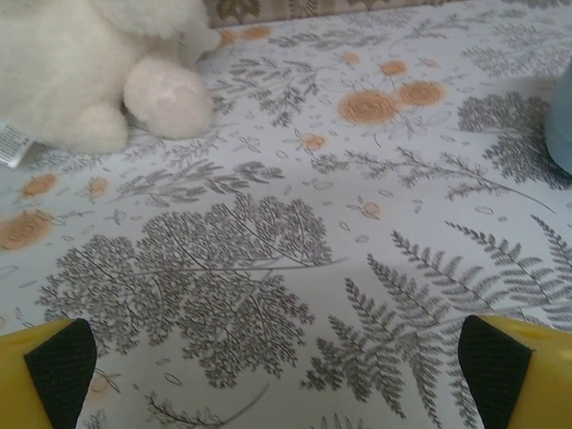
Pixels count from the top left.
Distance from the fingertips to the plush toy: 21.5 cm.
